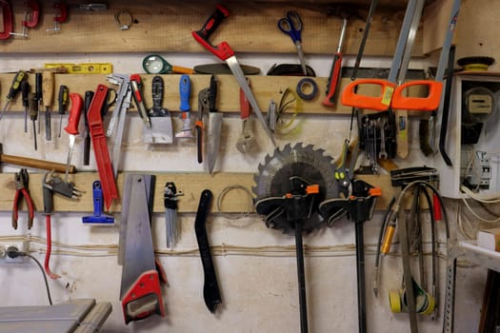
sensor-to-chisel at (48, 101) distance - 4.2ft
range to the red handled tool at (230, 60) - 4.2ft
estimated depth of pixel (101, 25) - 4.4ft
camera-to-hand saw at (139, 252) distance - 4.4ft
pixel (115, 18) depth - 4.4ft
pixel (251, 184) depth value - 4.4ft
